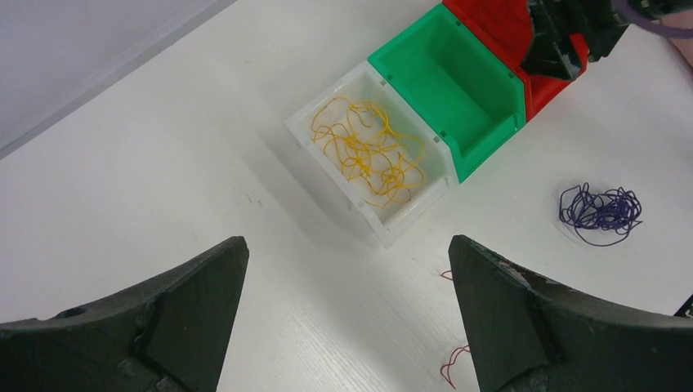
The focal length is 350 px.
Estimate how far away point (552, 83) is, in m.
0.45
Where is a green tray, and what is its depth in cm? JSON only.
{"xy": [446, 73], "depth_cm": 48.9}
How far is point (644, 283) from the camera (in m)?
0.45
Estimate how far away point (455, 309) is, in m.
0.43
